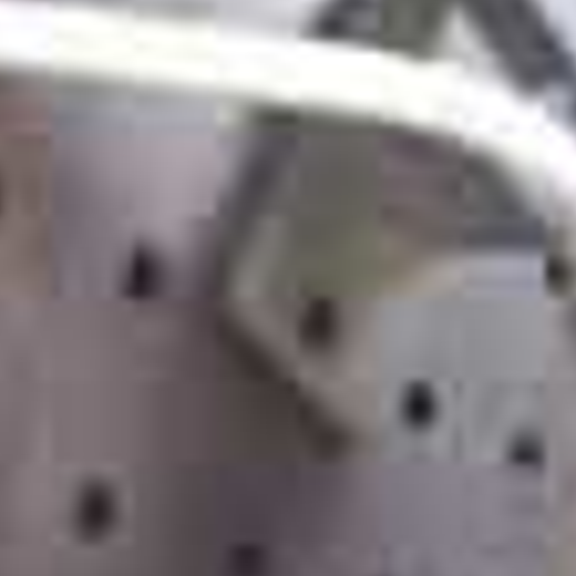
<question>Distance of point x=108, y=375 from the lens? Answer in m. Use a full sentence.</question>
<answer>Point x=108, y=375 is at a depth of 0.143 metres.</answer>
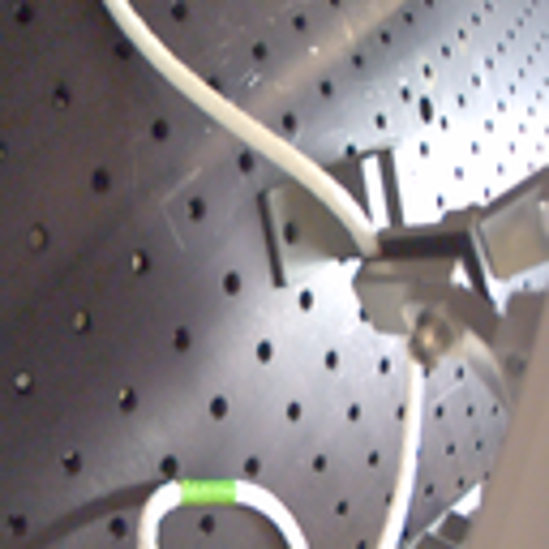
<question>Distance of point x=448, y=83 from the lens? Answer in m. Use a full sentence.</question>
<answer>Point x=448, y=83 is at a depth of 0.239 metres.</answer>
